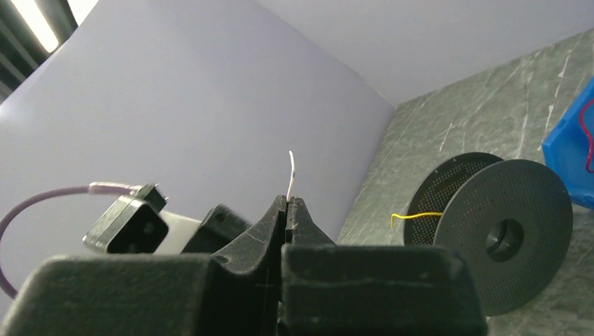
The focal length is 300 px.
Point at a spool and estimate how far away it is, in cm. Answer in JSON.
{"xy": [503, 223], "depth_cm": 37.1}
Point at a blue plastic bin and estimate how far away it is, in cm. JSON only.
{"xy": [566, 146], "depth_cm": 36.5}
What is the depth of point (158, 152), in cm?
76.9
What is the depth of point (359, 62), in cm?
94.2
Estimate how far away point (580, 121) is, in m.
0.361
